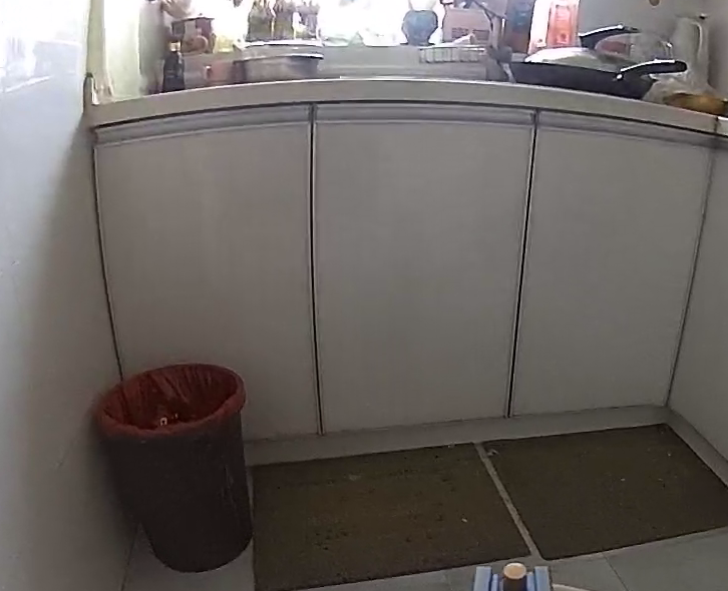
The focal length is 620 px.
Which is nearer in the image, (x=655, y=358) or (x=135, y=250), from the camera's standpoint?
(x=135, y=250)

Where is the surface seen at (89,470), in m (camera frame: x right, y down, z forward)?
(-0.470, 0.257, 0.935)

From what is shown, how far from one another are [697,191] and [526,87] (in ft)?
1.448

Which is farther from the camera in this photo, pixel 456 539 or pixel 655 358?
pixel 655 358

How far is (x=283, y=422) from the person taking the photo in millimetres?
1250

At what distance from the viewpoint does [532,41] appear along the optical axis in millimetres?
1587

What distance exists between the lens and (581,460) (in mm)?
1272

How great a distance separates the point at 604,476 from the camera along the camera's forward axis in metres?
1.212

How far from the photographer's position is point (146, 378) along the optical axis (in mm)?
1097

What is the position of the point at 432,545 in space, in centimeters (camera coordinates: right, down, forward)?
(11.5, 44.7, 104.3)

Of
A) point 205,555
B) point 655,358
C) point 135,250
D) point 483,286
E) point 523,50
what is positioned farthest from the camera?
point 523,50

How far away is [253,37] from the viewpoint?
1529 millimetres

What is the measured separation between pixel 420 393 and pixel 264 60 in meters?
0.856

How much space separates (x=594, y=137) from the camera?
111.5cm

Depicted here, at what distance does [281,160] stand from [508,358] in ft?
1.999

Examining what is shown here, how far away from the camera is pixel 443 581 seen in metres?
0.956

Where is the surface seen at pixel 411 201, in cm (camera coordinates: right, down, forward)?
(8.2, -17.2, 112.6)

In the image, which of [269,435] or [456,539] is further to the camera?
[269,435]

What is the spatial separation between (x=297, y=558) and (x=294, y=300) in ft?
1.542

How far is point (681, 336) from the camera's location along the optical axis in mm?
1278

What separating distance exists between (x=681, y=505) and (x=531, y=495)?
32.0cm

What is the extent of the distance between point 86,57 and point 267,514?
92.2 cm

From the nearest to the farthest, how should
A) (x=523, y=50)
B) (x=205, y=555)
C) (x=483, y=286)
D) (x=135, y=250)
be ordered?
(x=205, y=555) → (x=135, y=250) → (x=483, y=286) → (x=523, y=50)
